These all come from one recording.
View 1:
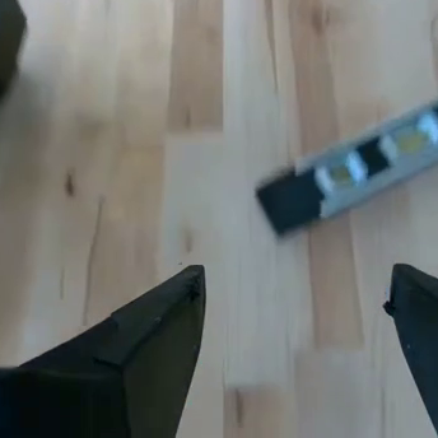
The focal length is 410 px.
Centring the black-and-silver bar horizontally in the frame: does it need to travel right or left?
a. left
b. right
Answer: a
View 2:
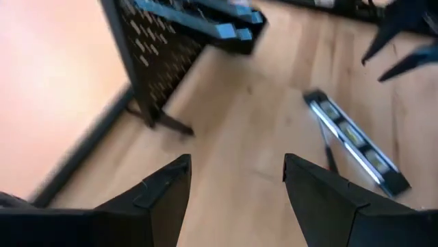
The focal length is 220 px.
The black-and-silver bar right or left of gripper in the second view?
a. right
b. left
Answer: a
